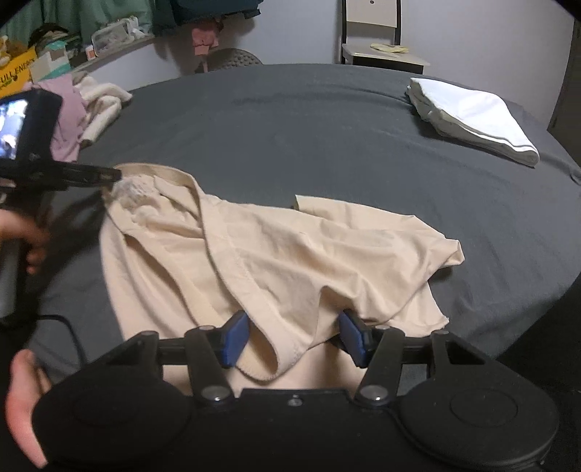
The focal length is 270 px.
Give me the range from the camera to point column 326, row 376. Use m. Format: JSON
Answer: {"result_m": 0.140}
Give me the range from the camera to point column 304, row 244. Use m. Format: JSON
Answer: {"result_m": 0.167}
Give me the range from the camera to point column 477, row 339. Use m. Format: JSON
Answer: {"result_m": 0.150}
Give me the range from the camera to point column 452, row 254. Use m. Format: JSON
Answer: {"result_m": 0.181}
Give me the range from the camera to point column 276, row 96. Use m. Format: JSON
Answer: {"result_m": 0.400}
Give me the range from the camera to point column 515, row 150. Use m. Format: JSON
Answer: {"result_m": 0.282}
